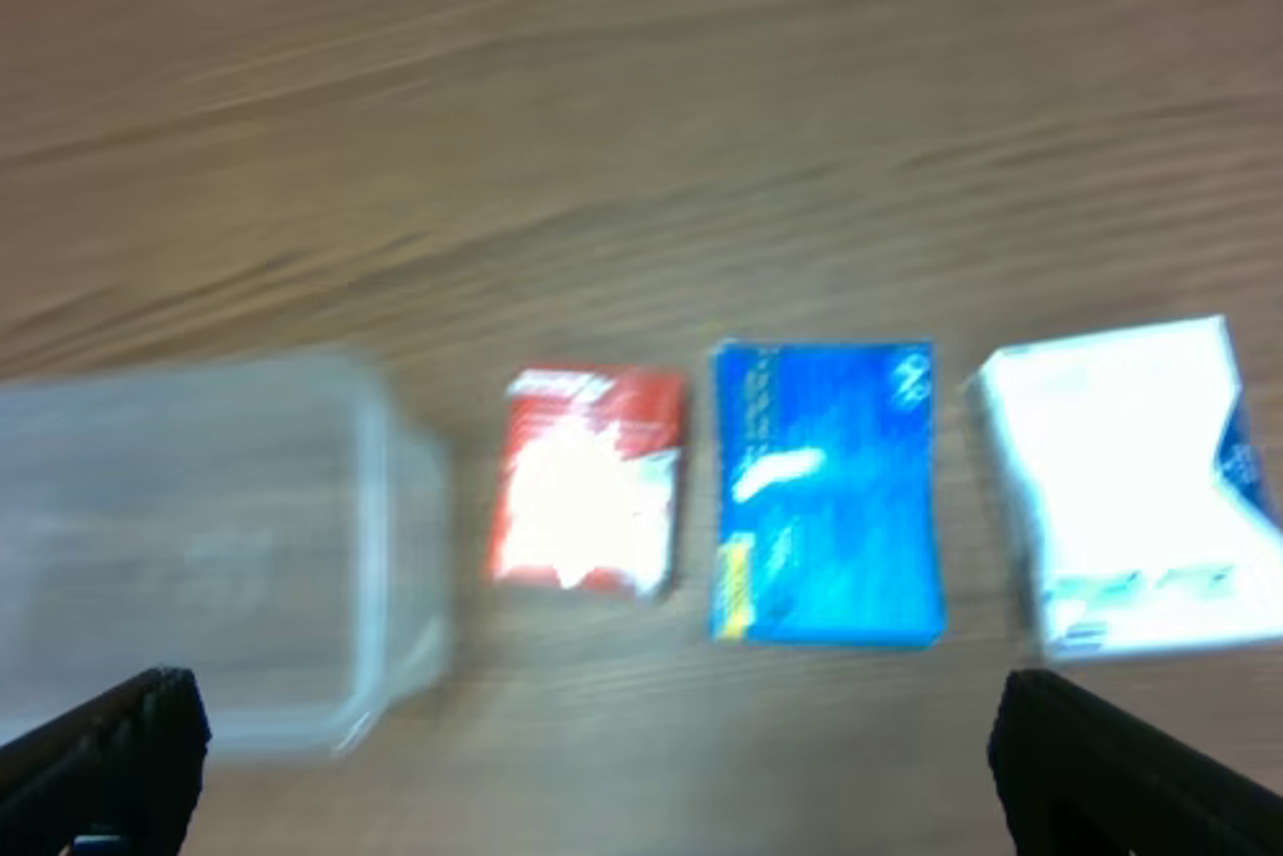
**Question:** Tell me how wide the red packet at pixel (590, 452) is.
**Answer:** ~69 millimetres.

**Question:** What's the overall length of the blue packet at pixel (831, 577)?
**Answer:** ~114 millimetres.

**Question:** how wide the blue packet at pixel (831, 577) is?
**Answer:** ~77 millimetres.

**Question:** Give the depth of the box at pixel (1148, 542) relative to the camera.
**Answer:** ~282 millimetres.

